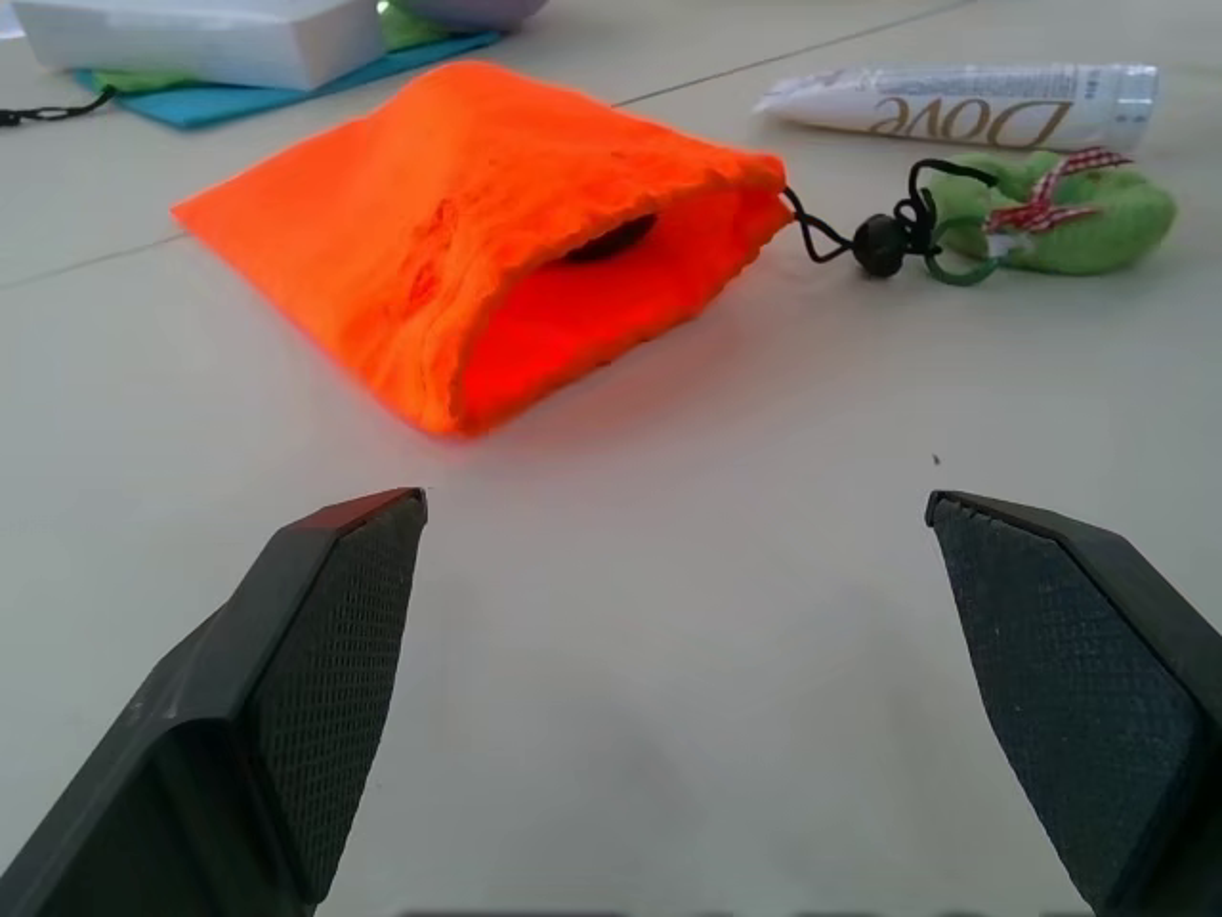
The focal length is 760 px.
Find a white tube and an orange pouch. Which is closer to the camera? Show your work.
White tube: pixel (1051, 106), depth ≈ 28.7 cm
Orange pouch: pixel (409, 234), depth ≈ 20.7 cm
Depths: 20.7 < 28.7
Closer: orange pouch
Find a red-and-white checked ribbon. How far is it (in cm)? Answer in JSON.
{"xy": [1037, 214], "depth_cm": 22.1}
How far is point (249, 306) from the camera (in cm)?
23.8
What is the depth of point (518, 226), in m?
0.182
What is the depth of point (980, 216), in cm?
22.8
